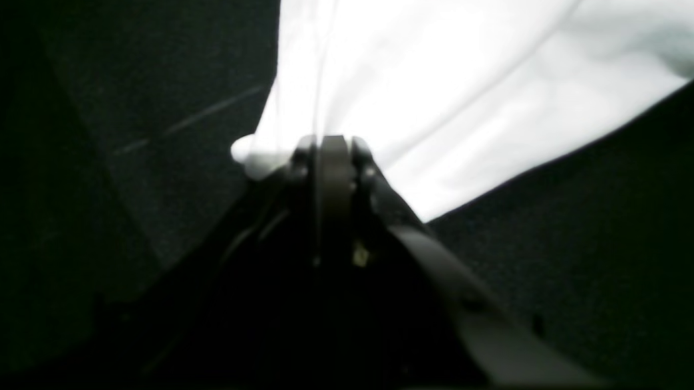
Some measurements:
Along the viewing direction, how far away is the spot at (5, 163)?
Options: 0.297m | 0.158m
-> 0.158m
How far from the camera would you say the spot at (120, 63) is?
Options: 0.158m | 0.249m
-> 0.158m
how far away is the spot at (80, 311) from the camera in this shot
Options: 0.150m | 0.100m
-> 0.150m
Could you estimate how far the spot at (16, 165) is from the camera?
Options: 0.319m | 0.158m
-> 0.158m
Give me the depth of the spot at (233, 103).
Options: 0.267m | 0.154m
-> 0.154m
